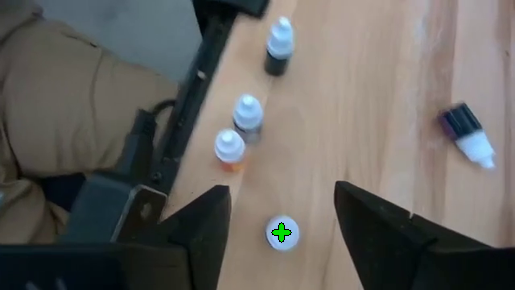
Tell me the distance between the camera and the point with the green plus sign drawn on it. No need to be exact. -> 13 centimeters
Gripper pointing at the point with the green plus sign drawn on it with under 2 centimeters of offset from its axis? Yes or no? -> no
